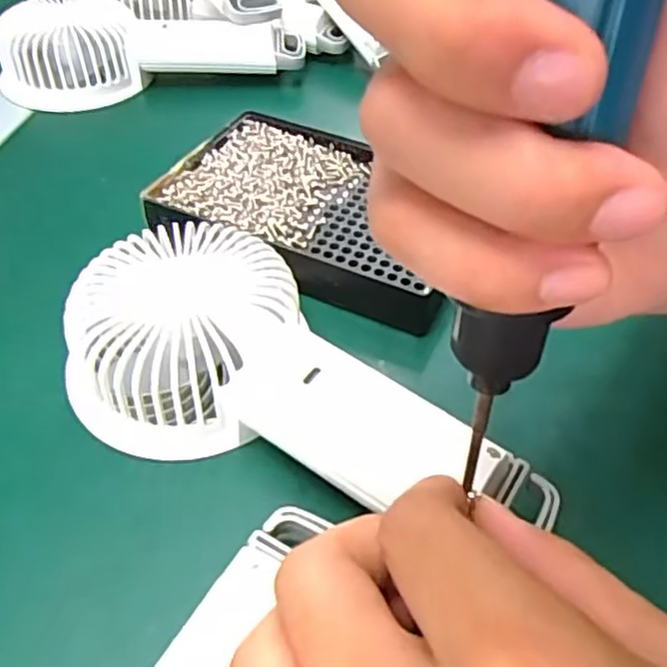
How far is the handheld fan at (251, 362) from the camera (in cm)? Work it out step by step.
Opposite edges: (66, 380), (556, 492)
Real span ≈ 17.4 cm
Apparent span = √((556 − 66)² + (492 − 380)²) = 503 px
Focal length ≈ 660 px
Depth = focal length × real span ÷ apparent span = 660 × 17.4 ÷ 503 = 22.8 cm
